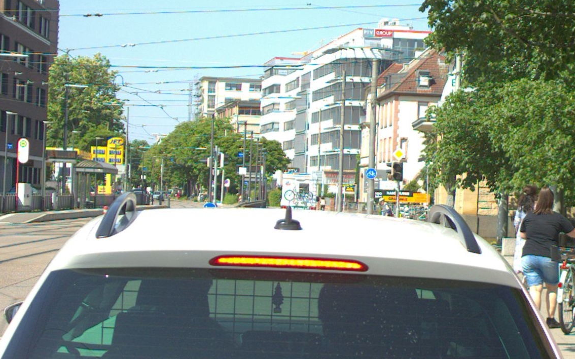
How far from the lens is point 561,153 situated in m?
39.3

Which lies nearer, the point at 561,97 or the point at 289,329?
the point at 289,329

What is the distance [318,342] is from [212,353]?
0.27 m

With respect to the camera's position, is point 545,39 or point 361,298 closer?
point 361,298

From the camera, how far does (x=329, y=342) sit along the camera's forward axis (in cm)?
363

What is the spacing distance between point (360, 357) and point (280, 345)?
0.22 meters

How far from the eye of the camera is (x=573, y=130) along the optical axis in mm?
38370

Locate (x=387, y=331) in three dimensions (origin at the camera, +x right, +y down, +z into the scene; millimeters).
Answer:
(221, 336, 3837)

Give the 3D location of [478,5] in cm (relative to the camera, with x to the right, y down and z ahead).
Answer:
(303, -274, 2757)

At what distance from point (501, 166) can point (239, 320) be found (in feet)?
159

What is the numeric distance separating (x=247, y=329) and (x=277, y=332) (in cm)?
7

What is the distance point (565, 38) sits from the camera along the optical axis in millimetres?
29303

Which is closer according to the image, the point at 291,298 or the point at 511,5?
the point at 291,298

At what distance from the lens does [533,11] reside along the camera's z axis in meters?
29.3

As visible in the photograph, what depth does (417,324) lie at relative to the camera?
380cm

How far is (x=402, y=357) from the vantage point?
3.75m

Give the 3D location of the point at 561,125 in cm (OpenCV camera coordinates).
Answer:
(616, -121, 3897)

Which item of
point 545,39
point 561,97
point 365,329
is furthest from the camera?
point 561,97

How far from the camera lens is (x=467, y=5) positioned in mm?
29958

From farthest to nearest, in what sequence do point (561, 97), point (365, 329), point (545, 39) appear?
point (561, 97), point (545, 39), point (365, 329)

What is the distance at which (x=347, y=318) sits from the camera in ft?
12.7

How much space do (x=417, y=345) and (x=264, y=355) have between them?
0.33 meters

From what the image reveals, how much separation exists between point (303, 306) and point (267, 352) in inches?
6.2
